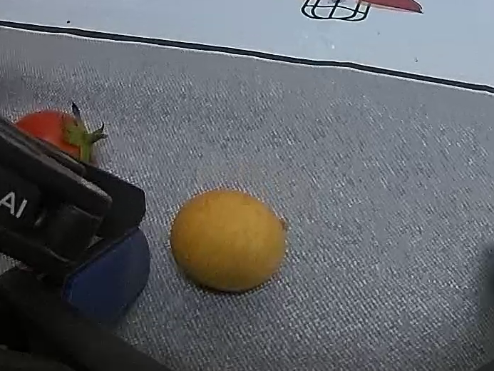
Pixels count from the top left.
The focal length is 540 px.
the round yellow-brown fruit located at 228,240 width across (mm): 30
range to the red fruit located at 58,127 (mm): 159
